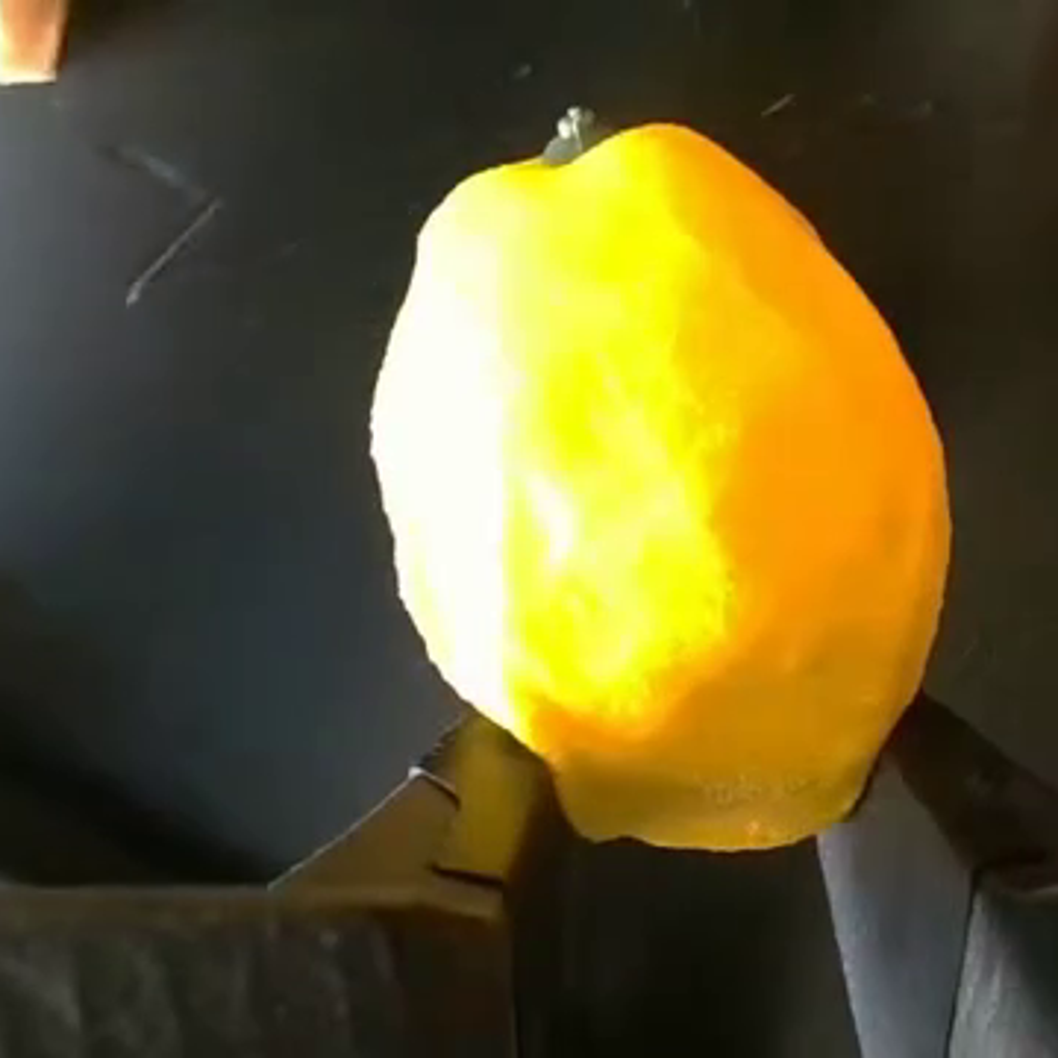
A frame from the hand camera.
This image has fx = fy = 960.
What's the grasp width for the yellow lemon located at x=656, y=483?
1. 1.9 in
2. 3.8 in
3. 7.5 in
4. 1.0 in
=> 1.
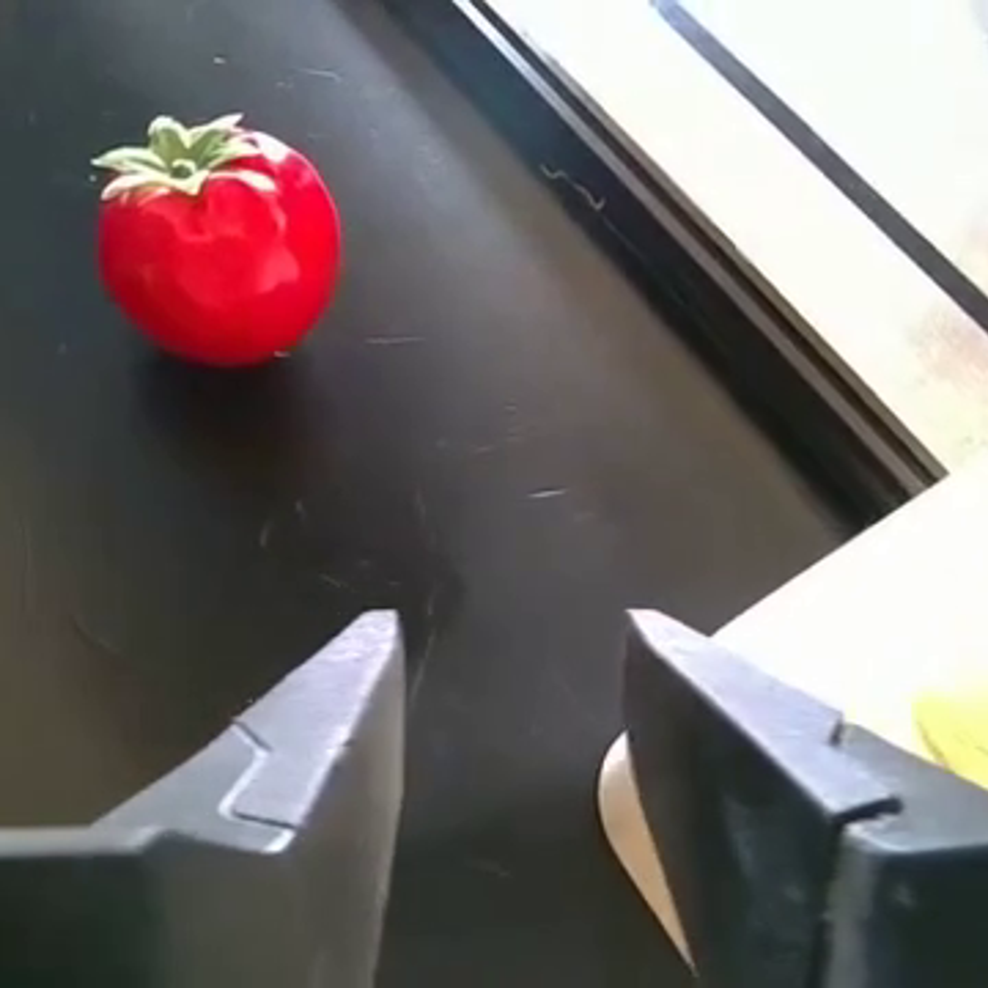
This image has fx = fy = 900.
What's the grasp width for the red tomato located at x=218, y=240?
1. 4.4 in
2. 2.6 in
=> 2.
